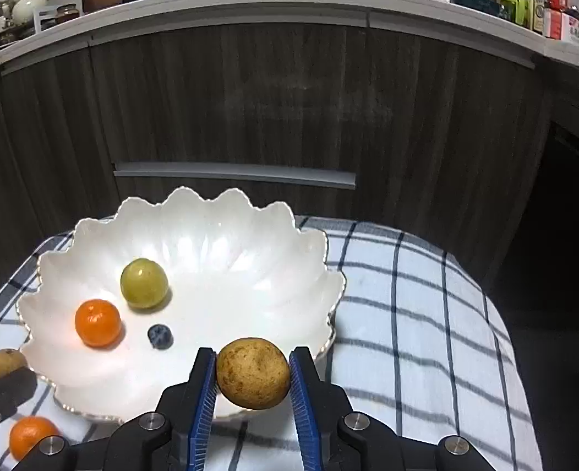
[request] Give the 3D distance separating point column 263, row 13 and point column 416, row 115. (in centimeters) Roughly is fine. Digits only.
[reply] 35
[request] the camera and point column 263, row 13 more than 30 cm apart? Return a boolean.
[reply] true
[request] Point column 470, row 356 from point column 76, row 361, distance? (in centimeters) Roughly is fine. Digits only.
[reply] 36
